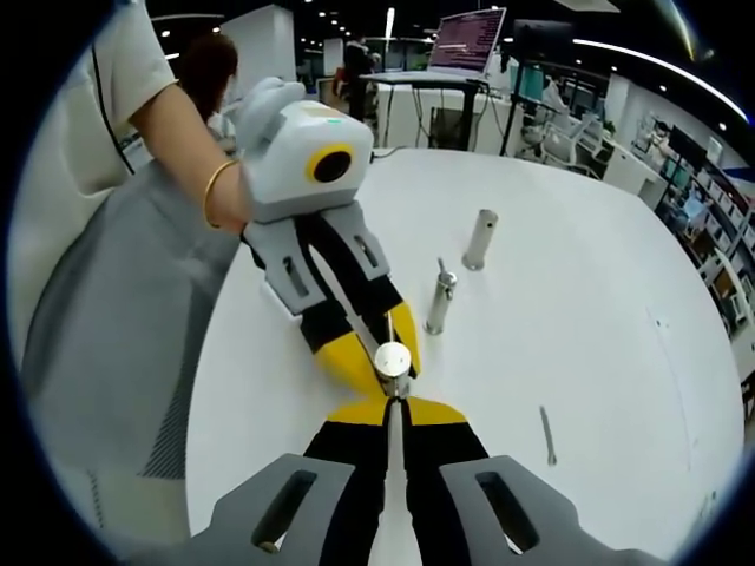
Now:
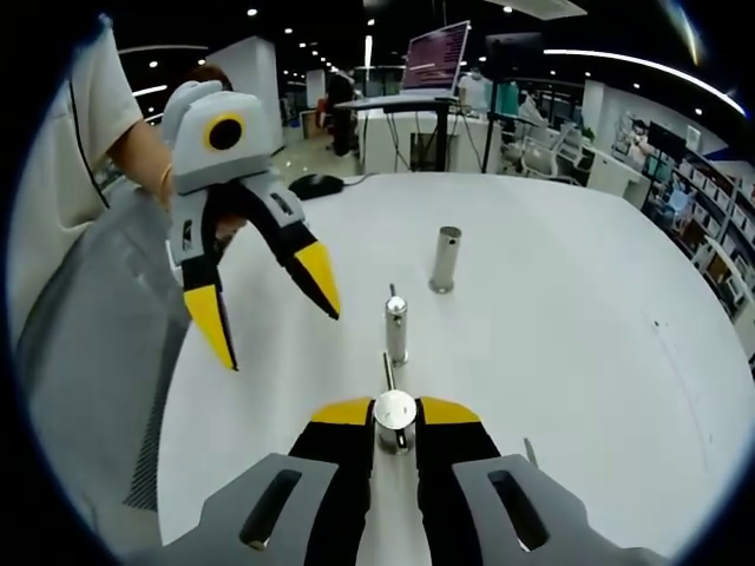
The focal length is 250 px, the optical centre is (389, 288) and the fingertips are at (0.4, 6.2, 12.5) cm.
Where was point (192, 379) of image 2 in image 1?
[221, 352]
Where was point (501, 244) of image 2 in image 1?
[528, 231]
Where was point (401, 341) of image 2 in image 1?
[443, 311]
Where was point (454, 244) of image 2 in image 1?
[490, 227]
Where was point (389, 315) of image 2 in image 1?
[440, 287]
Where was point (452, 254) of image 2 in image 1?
[488, 236]
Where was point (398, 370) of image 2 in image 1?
[432, 338]
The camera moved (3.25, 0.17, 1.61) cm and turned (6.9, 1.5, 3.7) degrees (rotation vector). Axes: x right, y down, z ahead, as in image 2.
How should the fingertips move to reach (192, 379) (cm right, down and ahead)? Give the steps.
Same point in image 1: (221, 352)
Lens distortion: too large to triangulate
Depth by eye ≈ 16.7 cm
Right of the camera ≈ -18.2 cm
Down from the camera ≈ 8.4 cm
Offset = (right, down, depth) − fingertips = (-18.2, 8.4, 16.7) − (0.4, 6.2, 12.5) = (-18.6, 2.2, 4.2) cm
Between the fingers? no
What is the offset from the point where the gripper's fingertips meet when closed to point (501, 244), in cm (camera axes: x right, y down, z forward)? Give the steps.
Same point in image 1: (528, 231)
Lens distortion: too large to triangulate
Depth by eye ≈ 31.0 cm
Right of the camera ≈ 15.2 cm
Down from the camera ≈ -5.9 cm
Offset = (right, down, depth) − fingertips = (15.2, -5.9, 31.0) − (0.4, 6.2, 12.5) = (14.8, -12.1, 18.5) cm
Between the fingers? no
